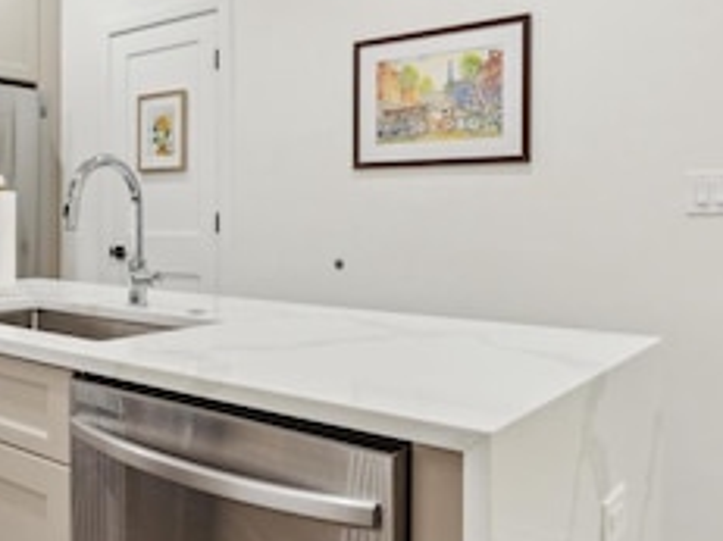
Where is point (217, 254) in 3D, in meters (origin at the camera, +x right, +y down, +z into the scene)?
(-0.68, -0.07, 3.75)

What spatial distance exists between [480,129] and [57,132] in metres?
2.34

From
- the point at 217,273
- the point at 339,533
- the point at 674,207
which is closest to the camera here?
the point at 339,533

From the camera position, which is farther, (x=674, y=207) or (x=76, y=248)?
(x=76, y=248)

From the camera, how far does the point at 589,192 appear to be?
2994 mm

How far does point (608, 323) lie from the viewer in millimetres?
3005

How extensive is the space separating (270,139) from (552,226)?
122cm

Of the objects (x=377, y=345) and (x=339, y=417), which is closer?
(x=339, y=417)

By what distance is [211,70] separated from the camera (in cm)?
374

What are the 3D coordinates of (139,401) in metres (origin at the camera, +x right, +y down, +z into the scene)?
(-0.37, 0.22, 1.33)

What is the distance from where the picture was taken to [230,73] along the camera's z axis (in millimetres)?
3683

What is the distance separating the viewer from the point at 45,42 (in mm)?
4177

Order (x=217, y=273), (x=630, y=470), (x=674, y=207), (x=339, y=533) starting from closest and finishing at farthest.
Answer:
(x=339, y=533) → (x=630, y=470) → (x=674, y=207) → (x=217, y=273)

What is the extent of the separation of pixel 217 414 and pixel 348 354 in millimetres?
304

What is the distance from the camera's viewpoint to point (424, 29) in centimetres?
323

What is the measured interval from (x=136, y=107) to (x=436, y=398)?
3.22 metres

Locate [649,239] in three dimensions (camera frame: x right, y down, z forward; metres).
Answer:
(0.84, -0.11, 2.93)

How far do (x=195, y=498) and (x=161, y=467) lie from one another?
72 millimetres

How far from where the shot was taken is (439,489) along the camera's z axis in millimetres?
1087

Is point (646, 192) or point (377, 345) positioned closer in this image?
point (377, 345)

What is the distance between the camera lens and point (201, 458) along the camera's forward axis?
1.26m

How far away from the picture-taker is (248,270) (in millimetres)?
3683

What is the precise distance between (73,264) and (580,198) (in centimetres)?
257
